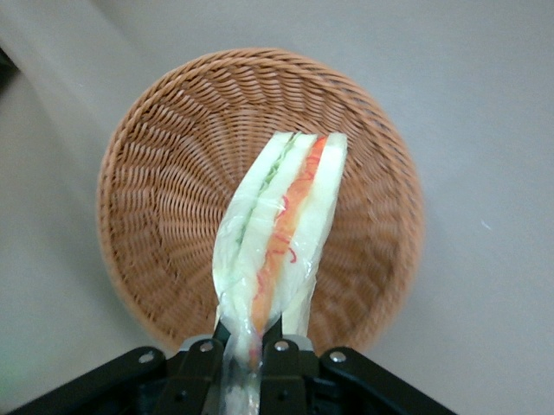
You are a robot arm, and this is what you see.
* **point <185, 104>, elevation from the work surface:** 0.034m.
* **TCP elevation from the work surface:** 0.178m.
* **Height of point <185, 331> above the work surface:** 0.041m.
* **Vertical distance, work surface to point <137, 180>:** 0.028m.
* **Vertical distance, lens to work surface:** 0.328m.
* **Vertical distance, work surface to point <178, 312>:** 0.032m.
